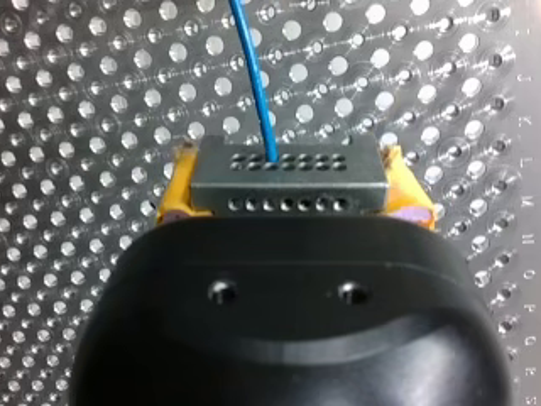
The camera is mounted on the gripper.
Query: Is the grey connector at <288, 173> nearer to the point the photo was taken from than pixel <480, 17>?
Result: yes
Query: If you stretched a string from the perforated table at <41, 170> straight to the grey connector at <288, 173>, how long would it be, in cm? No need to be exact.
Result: I get 23 cm.
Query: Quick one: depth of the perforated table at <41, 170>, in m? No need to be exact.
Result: Close to 0.30 m.
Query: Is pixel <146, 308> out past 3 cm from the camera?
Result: yes
